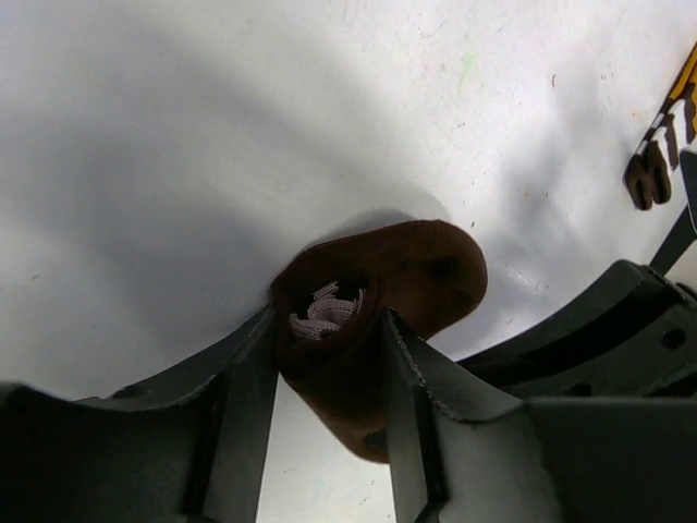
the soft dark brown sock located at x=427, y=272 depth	162 mm
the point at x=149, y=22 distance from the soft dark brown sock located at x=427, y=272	116 mm
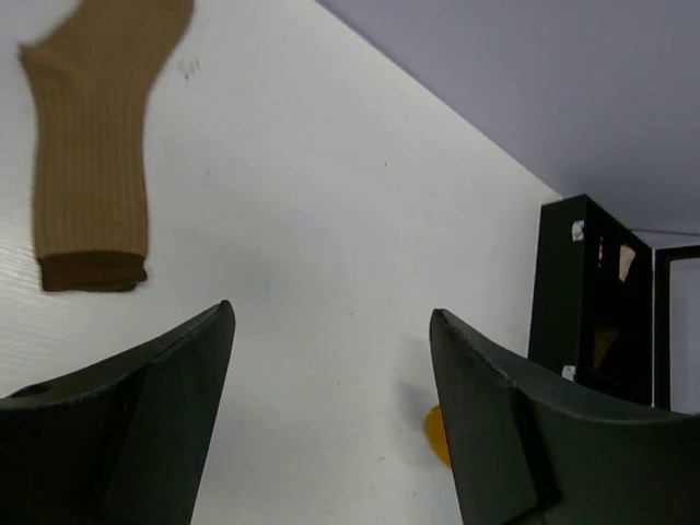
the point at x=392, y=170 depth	537 mm
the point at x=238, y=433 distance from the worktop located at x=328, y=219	235 mm
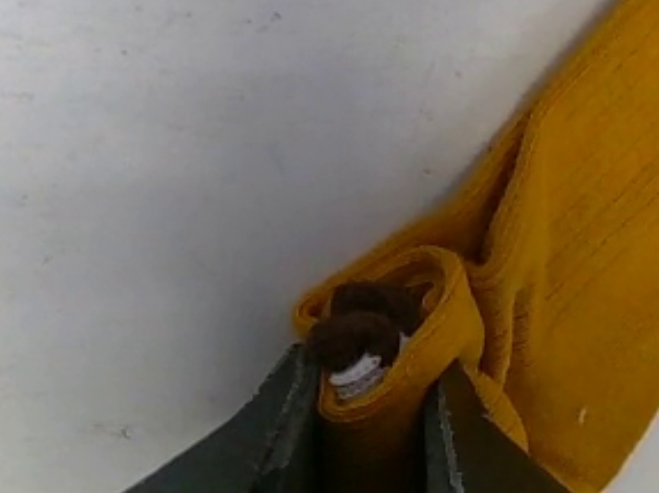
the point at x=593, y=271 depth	162 mm
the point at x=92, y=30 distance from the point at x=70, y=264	35 mm
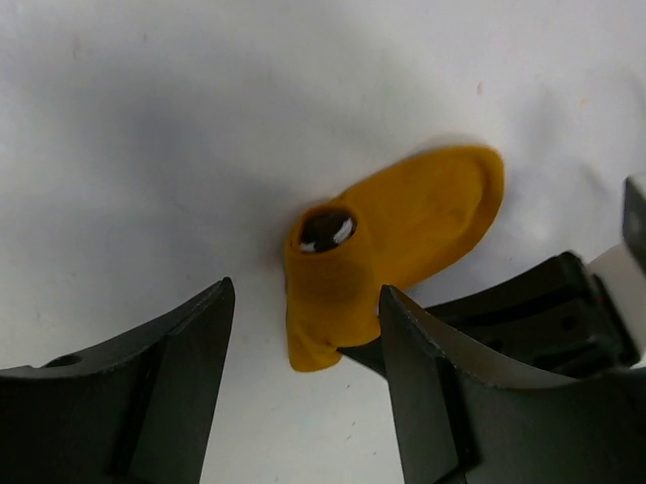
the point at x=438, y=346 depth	87 mm
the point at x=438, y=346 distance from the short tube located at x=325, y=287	97 mm
